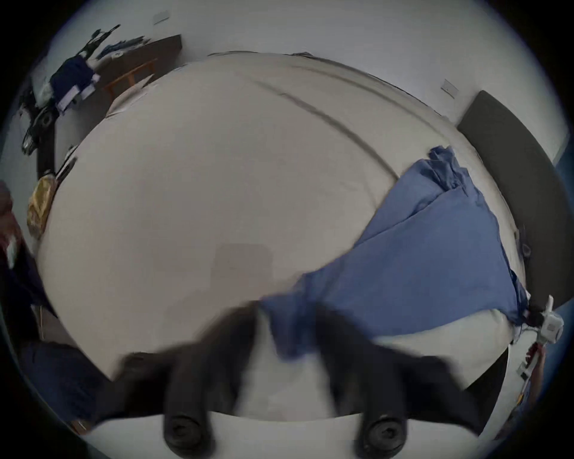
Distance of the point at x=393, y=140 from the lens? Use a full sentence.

The camera is separated from the point at x=393, y=140 by 275mm.

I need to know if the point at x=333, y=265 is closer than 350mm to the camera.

yep

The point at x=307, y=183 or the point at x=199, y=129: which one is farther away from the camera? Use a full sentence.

In terms of distance to the camera, between the point at x=307, y=183 and the point at x=199, y=129 the larger belongs to the point at x=199, y=129.

